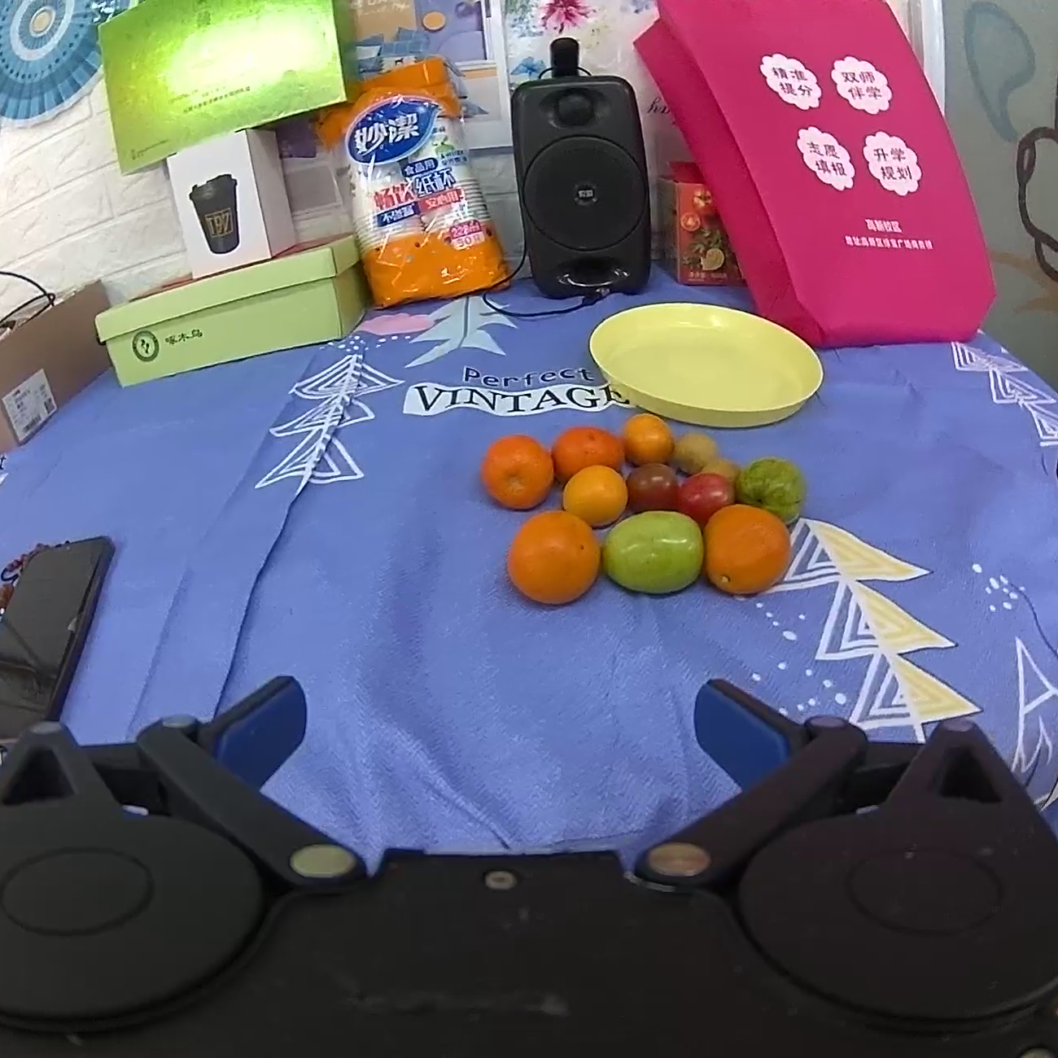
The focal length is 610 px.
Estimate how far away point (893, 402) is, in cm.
39.5
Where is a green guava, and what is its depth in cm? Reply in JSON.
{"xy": [770, 487], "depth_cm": 28.7}
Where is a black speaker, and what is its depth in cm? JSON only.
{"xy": [580, 176], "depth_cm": 50.0}
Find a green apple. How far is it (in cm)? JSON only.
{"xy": [653, 552], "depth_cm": 26.5}
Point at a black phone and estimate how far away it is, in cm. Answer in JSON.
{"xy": [37, 637], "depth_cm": 28.2}
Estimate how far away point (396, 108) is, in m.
0.500
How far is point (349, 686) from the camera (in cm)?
25.2
